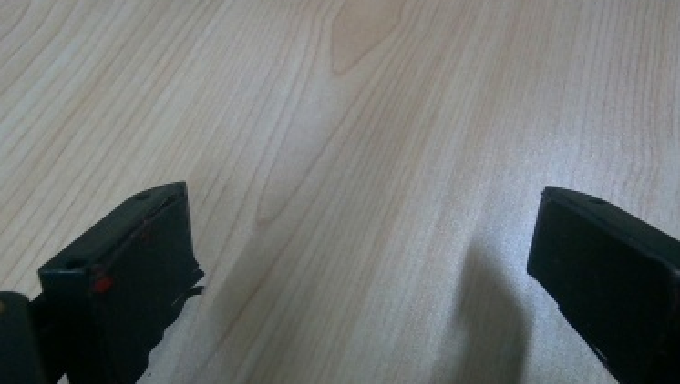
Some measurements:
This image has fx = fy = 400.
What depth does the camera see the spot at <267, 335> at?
It's roughly 4.0 in from the lens.
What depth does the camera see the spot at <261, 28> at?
It's roughly 5.7 in from the lens.
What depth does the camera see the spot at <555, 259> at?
It's roughly 3.4 in from the lens.
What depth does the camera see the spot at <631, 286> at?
It's roughly 2.6 in from the lens.
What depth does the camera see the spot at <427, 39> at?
It's roughly 5.6 in from the lens.
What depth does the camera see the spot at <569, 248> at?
It's roughly 3.2 in from the lens.
